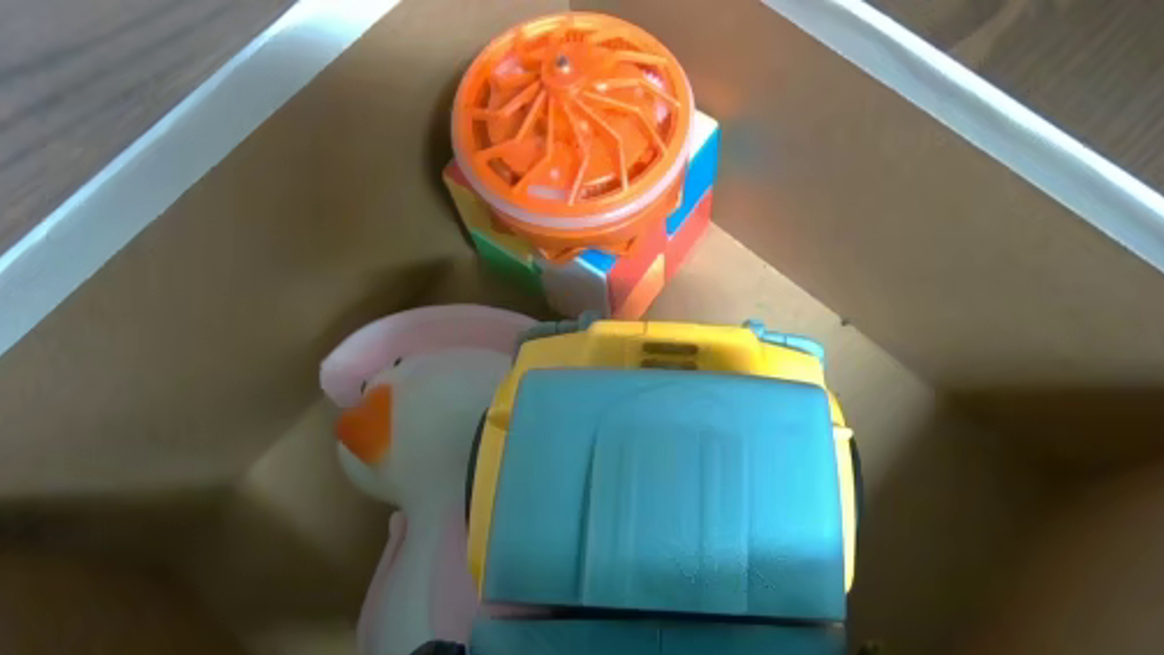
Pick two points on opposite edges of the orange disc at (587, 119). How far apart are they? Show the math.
Real span ≈ 4.9 cm
Edge pixels: (495, 212), (660, 47)
Span in pixels = √((660 - 495)² + (212 - 47)²) = 233 px
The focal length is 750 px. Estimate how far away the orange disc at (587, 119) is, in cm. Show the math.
Distance from the camera = focal length · real span / span in pixels = 750 · 4.9 / 233 = 15.8 cm
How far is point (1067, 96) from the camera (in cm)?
24.5
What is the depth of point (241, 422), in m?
0.193
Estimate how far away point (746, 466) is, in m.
0.082
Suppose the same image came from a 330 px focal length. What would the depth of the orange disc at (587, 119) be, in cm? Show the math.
Distance from the camera = focal length · real span / span in pixels = 330 · 4.9 / 233 = 6.9 cm
